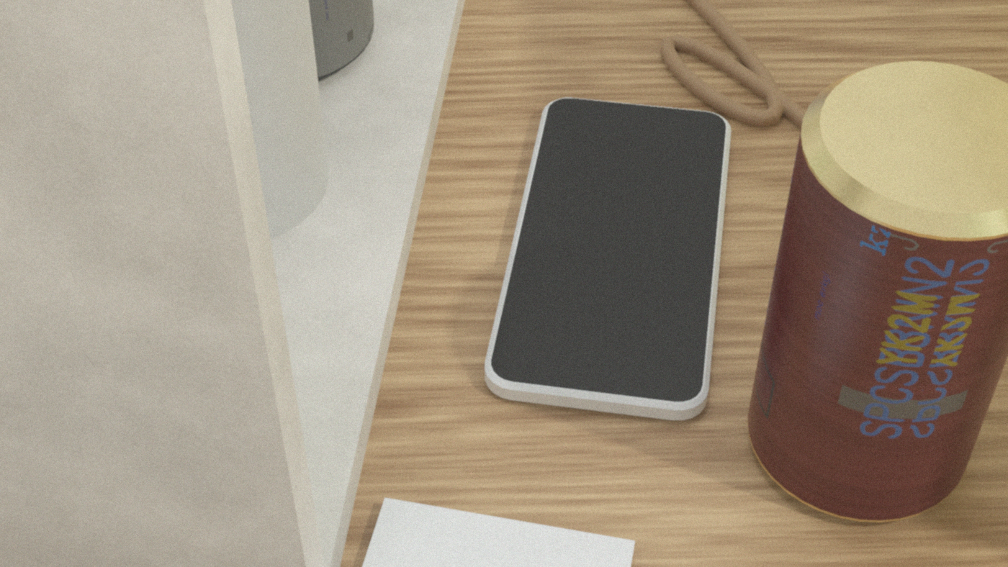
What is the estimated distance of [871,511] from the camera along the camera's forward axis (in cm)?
41.5

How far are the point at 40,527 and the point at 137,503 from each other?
0.103 feet

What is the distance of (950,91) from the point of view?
1.209ft

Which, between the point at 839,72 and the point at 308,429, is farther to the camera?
the point at 839,72

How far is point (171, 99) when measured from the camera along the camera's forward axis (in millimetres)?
258

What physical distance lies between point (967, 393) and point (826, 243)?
62 mm

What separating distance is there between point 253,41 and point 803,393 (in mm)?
190

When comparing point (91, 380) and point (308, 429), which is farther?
point (308, 429)

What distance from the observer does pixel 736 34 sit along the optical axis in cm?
58.0

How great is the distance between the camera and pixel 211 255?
0.937 ft

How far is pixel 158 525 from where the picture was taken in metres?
0.357

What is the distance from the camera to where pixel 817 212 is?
0.357 m

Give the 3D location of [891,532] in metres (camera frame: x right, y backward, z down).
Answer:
(0.112, -0.421, 0.072)

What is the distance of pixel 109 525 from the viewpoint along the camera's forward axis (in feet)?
1.179

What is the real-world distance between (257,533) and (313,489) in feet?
0.202

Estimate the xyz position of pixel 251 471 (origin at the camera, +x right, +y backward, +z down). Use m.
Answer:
(-0.058, -0.336, 0.044)

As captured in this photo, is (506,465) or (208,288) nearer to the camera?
(208,288)
